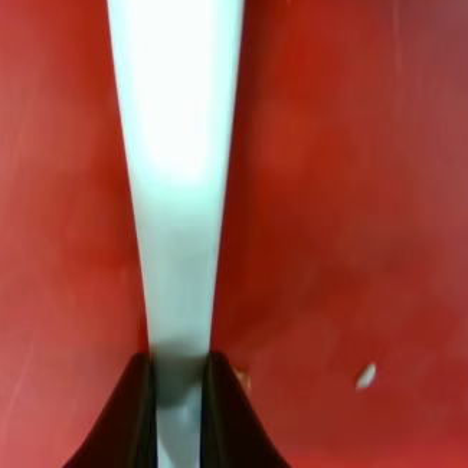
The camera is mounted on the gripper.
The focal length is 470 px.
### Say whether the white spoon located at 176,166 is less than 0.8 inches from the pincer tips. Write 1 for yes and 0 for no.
0

